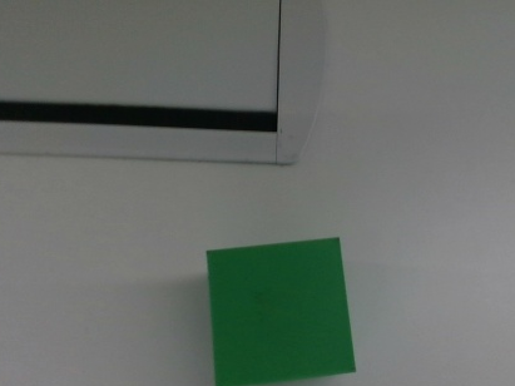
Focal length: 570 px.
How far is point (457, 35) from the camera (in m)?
0.28
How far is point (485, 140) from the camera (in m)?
0.27
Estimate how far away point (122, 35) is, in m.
0.28
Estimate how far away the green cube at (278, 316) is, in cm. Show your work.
Actual span ≈ 5.0 cm
Edge pixels: (271, 244), (285, 380)
Apparent span = √((285 − 271)² + (380 − 244)²) = 137 px
Distance = focal length × actual span ÷ apparent span = 570 × 5.0 ÷ 137 = 20.8 cm
